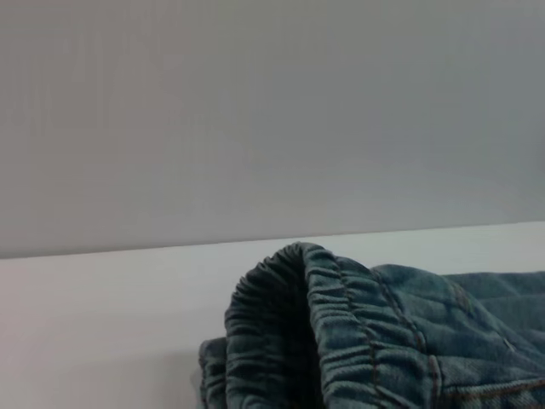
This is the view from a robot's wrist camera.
which farther point (471, 168) vs point (347, 87):
point (471, 168)
point (81, 164) depth value (cm):
35
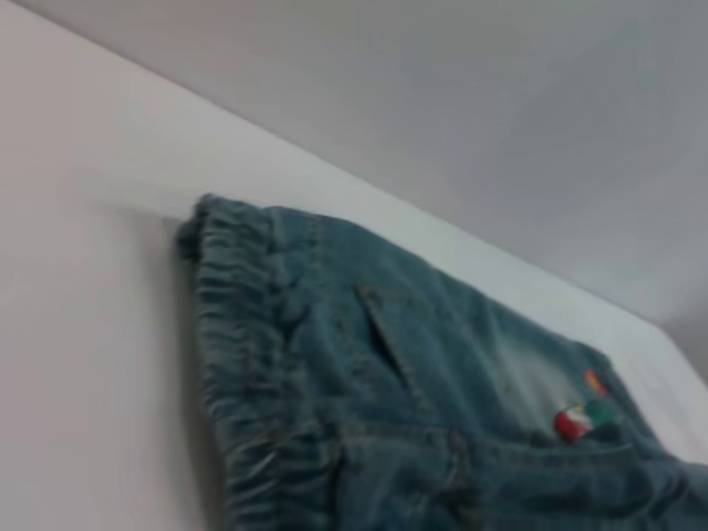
which farther point (200, 495) vs the waist at (238, 333):
waist at (238, 333)
point (305, 83) depth value (cm):
51
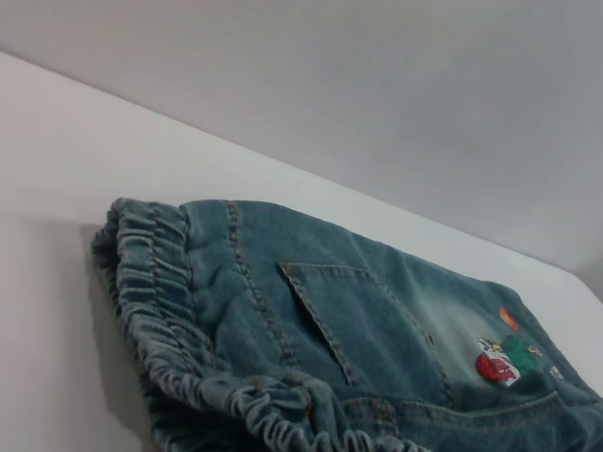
which farther point (131, 180) vs the waist at (160, 293):
point (131, 180)
point (440, 20) depth value (cm):
47
